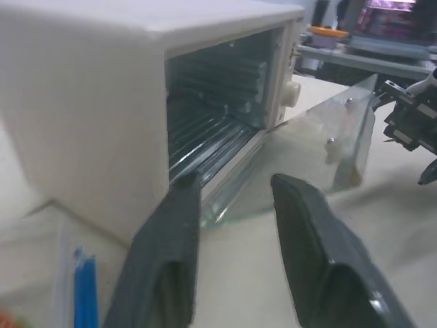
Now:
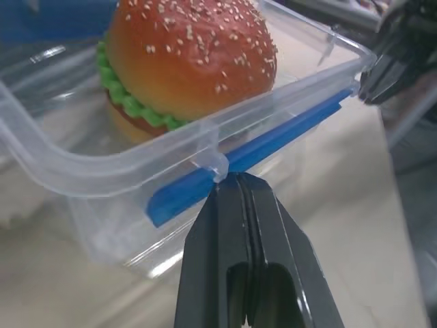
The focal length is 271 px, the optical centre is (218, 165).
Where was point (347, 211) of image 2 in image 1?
[424, 279]
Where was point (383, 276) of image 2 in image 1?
out of view
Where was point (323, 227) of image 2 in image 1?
[399, 291]
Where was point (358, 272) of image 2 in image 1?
out of view
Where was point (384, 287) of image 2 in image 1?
out of view
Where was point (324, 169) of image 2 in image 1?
[398, 238]
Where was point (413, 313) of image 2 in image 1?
out of view
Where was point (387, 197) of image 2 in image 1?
out of view
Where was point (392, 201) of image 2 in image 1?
out of view
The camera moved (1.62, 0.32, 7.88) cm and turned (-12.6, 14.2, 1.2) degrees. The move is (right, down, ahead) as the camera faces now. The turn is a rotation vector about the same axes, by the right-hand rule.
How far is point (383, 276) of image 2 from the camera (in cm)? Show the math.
In image 1: out of view, so can't triangulate
Depth ~ 19.1 cm
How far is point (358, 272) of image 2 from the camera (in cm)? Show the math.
In image 1: out of view, so can't triangulate
Depth ~ 18.9 cm
